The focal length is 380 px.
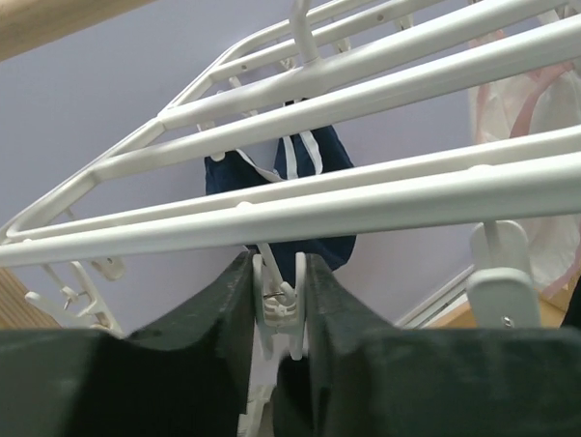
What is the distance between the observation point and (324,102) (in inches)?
7.13

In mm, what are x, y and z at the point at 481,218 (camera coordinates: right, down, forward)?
(42, 0, 83)

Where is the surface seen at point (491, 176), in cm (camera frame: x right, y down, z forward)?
(4.3, -0.9, 7.9)

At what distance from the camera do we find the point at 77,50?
373 millimetres

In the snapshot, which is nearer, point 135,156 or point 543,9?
point 543,9

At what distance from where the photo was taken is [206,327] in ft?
0.25

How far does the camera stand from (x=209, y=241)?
0.13m

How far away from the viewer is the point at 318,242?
46.7cm

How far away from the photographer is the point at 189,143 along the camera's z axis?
0.23 meters

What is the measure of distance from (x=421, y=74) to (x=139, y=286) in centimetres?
43.4

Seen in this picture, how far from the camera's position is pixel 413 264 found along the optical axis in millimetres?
661

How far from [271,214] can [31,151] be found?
378 mm

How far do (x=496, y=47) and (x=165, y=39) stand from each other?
13.99 inches

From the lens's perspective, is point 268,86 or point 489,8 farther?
point 268,86

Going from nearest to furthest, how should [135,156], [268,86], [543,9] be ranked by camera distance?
[543,9] < [135,156] < [268,86]

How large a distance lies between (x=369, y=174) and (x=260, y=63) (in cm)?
27.2

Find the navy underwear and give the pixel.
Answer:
(318, 169)

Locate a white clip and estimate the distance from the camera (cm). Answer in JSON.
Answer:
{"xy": [280, 305], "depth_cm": 13.4}

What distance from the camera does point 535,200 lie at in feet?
0.25
